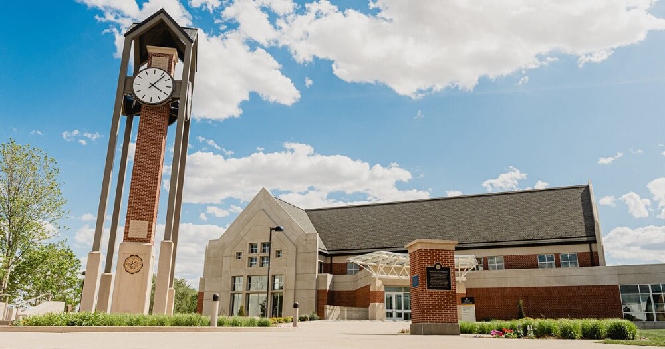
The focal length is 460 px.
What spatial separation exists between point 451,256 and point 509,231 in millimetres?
25668

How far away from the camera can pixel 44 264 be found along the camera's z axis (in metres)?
40.0

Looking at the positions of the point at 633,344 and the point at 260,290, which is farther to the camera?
the point at 260,290

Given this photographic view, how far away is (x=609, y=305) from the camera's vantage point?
32.8 meters

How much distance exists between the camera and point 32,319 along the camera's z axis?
596 inches

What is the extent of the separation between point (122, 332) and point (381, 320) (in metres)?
24.5

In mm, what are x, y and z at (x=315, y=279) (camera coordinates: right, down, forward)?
(-1468, 9098, 40062)

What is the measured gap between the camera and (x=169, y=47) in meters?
25.2

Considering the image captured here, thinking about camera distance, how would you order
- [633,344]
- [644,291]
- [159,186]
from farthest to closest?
[644,291] → [159,186] → [633,344]

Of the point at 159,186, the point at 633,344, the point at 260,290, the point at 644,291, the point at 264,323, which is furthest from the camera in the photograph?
the point at 260,290

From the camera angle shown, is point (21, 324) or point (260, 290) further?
point (260, 290)

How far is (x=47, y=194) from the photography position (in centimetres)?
3756

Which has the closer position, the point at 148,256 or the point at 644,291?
the point at 148,256

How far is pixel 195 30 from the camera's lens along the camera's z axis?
26.2 metres

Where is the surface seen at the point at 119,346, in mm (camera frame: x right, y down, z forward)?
(-3782, 3045, 8211)

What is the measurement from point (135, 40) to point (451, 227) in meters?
30.7

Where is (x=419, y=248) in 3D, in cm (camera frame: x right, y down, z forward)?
(318, 273, 1694)

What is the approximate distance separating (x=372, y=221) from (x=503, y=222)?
12.8 metres

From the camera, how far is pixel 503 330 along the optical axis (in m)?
15.8

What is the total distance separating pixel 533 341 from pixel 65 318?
14.5 meters

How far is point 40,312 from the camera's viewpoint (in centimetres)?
2619

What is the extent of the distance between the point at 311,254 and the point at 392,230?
8.90 m

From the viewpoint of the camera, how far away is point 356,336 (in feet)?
45.6
